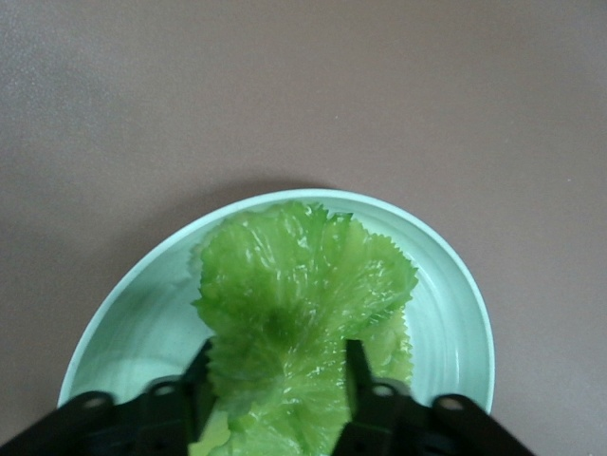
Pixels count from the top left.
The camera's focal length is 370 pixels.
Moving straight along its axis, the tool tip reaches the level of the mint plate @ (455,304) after 24 millimeters.
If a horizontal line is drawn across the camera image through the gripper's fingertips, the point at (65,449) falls below it.
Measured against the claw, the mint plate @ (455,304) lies right.
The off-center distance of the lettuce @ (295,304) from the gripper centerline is 6 millimeters to the right.
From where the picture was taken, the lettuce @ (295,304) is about 157 millimeters away.
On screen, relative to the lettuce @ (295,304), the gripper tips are lower.
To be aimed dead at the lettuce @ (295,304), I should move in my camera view up.
